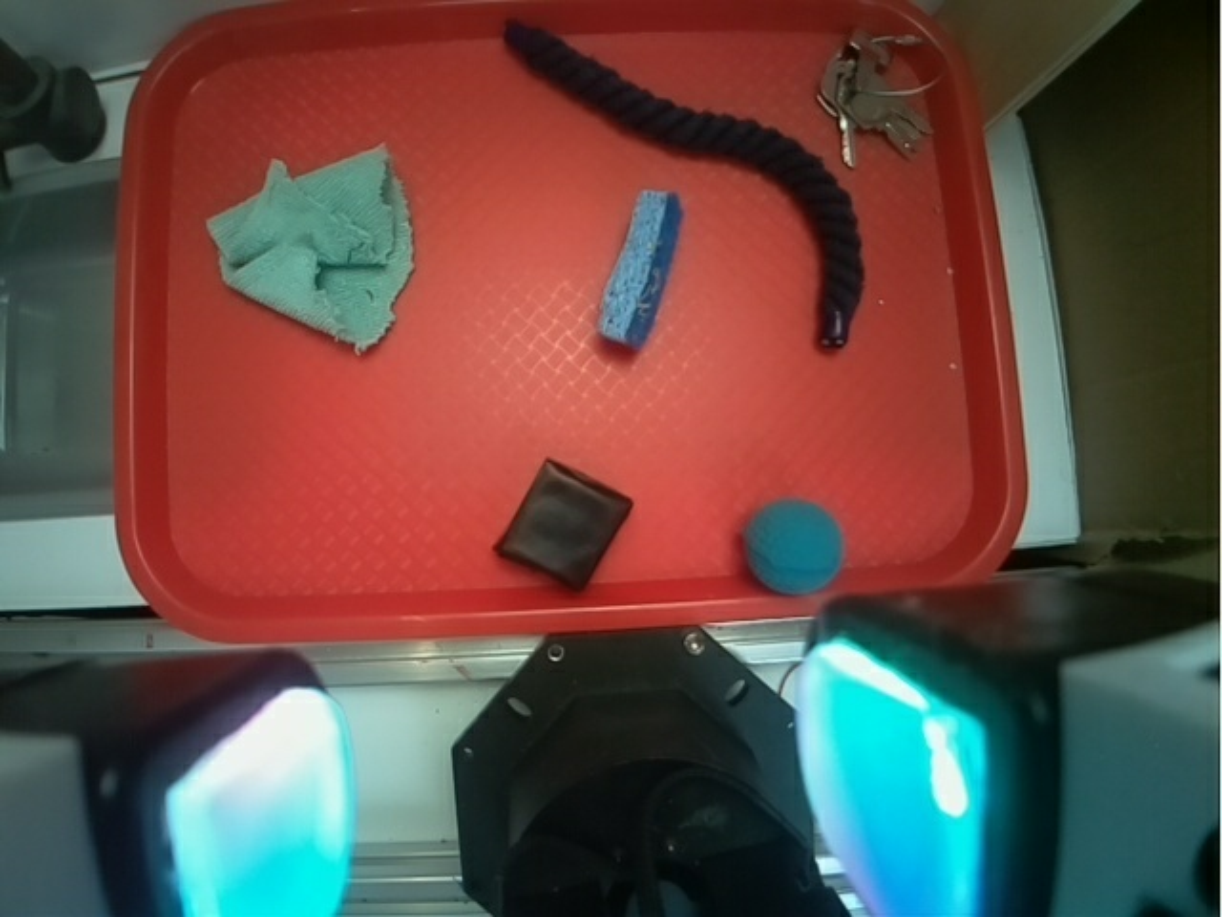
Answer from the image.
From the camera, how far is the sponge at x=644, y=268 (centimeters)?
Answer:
25.8 cm
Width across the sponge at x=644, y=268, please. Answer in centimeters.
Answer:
2.2 cm
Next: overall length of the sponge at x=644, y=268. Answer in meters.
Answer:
0.067 m
